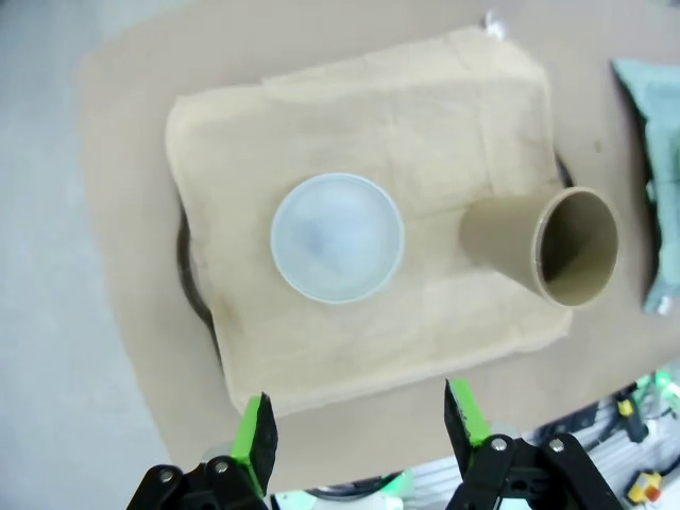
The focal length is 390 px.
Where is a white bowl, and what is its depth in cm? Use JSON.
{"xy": [337, 238], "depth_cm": 37.3}
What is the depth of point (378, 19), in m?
0.366
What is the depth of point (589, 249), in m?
0.275
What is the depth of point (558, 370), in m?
0.478
